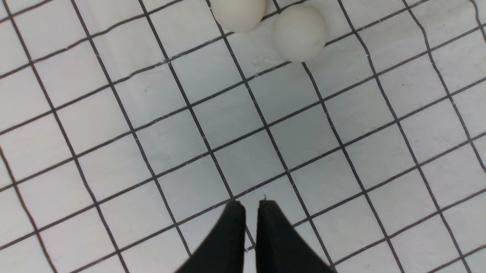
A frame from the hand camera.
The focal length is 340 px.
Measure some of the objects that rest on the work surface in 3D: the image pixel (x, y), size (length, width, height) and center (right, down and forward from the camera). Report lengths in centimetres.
1. white egg: [299, 33], [3.6, 3.5, 3.2], [4.0, -7.3, 25.3] cm

